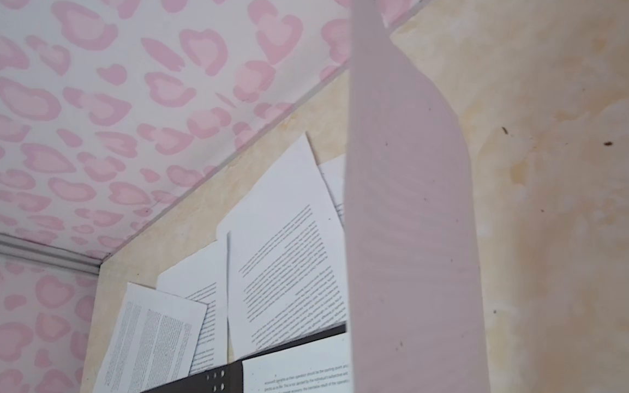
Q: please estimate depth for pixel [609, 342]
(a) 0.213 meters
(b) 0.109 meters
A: a
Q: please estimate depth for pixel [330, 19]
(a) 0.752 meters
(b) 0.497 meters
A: b
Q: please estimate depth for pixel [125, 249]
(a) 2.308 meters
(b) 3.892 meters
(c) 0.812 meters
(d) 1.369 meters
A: c
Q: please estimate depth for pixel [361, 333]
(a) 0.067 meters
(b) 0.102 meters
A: b
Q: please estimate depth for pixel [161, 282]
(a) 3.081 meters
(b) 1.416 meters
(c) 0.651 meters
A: c
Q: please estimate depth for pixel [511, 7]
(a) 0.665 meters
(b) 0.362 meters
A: b
